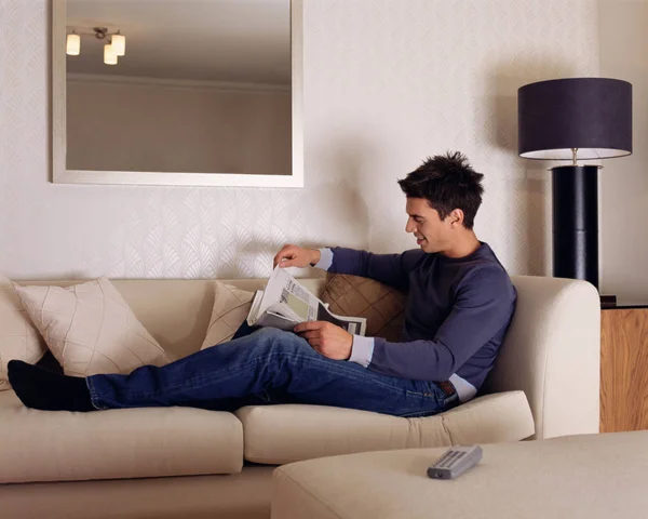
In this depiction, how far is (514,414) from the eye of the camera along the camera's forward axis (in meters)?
2.17

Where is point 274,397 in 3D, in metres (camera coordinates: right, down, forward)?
(-0.13, 0.38, 2.20)

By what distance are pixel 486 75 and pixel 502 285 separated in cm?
137

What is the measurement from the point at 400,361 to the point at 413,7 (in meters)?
1.75

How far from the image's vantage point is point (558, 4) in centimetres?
348

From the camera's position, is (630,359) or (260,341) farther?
(630,359)

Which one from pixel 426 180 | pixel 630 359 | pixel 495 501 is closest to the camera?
pixel 495 501

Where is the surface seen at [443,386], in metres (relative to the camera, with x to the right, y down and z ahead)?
(0.34, 0.36, 2.28)

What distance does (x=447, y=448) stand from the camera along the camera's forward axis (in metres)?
1.56

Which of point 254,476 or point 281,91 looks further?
point 281,91

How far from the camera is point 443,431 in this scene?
2.12m

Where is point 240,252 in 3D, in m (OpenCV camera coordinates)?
(-0.33, -0.03, 3.13)

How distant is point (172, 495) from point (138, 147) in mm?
1569

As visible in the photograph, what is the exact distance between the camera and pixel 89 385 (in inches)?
81.4

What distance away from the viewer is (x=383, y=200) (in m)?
3.28

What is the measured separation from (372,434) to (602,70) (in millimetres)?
2255

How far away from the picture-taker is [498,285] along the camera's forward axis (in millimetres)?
2309

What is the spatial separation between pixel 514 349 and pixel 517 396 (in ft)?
0.62

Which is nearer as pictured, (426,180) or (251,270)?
(426,180)

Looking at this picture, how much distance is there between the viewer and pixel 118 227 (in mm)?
3029

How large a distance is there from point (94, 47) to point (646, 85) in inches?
92.3

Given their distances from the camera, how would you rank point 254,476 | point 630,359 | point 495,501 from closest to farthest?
point 495,501, point 254,476, point 630,359

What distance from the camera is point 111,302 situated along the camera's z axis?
2639mm
